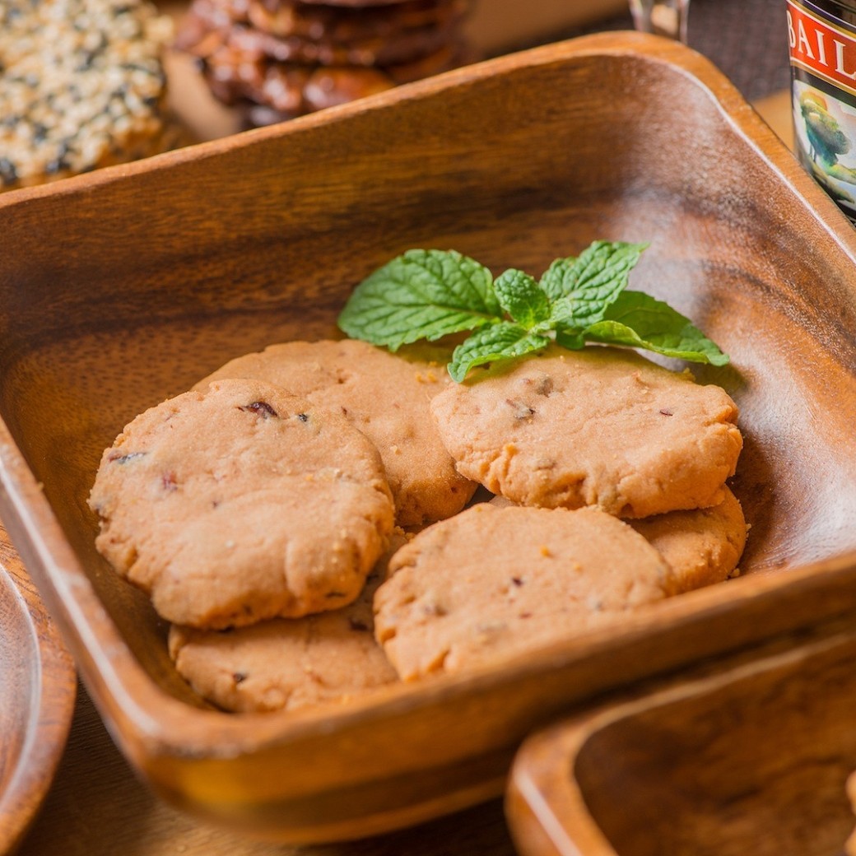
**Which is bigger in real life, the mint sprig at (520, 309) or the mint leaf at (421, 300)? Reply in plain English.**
It's the mint sprig.

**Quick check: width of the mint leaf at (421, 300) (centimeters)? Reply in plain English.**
About 2 cm, judging by the image.

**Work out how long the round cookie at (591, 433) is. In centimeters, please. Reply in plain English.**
6 cm end to end.

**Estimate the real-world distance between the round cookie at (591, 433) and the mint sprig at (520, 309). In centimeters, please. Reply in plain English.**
They're about 4 cm apart.

